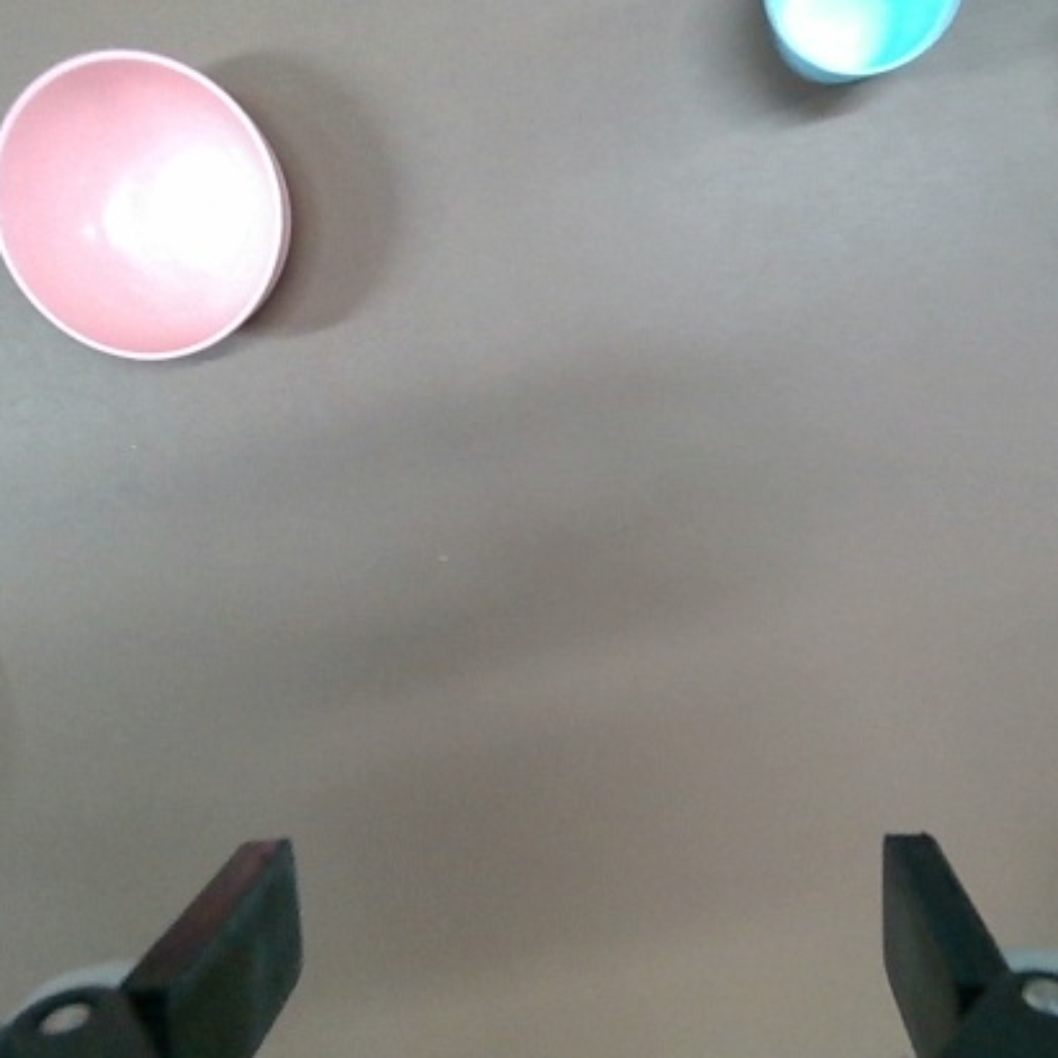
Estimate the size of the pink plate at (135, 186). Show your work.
Real size ~ 13.8 cm
Opposite edges: (36, 303), (236, 102)
Size in pixels = sqrt((236 - 36)**2 + (303 - 102)**2) = 284 px
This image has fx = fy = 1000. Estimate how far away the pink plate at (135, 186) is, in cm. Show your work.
Depth = focal length * real size / size in pixels = 1000 * 13.8 / 284 = 48.6 cm
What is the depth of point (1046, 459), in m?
0.511
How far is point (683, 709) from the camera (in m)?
0.548
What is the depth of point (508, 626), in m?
0.543
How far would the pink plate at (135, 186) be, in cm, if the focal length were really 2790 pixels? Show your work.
Depth = focal length * real size / size in pixels = 2790 * 13.8 / 284 = 135.6 cm
